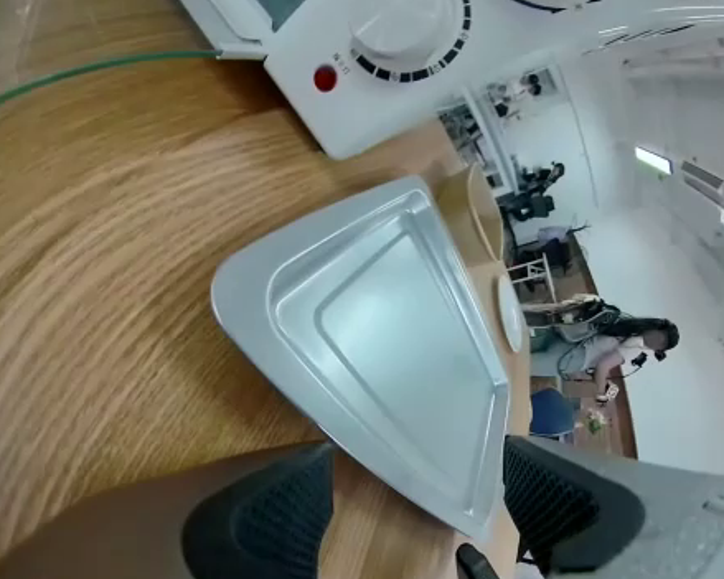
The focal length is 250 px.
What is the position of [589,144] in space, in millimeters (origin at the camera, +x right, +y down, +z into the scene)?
(3715, -2700, 2897)

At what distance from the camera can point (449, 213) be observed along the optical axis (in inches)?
10.45

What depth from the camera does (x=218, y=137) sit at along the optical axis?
0.369 ft

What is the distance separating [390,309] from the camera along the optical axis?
0.571 ft

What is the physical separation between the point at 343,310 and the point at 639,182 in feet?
18.898

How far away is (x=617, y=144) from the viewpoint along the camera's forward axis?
2585 millimetres

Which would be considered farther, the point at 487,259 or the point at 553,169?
the point at 553,169

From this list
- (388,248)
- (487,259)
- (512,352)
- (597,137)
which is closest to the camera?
(388,248)

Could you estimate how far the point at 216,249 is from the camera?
104mm

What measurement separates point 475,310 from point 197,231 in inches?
9.99

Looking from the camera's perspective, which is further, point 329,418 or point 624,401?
point 624,401

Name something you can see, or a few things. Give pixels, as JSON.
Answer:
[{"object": "knobs", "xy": [413, 30]}]

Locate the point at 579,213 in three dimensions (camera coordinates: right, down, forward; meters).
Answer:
(3.989, -1.580, 3.521)

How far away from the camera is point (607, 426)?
57.69 inches

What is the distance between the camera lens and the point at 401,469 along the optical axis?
112 mm

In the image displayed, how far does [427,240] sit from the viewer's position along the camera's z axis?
23.3 cm

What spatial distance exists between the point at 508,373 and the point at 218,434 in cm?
40.8

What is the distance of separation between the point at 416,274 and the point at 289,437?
0.156 meters
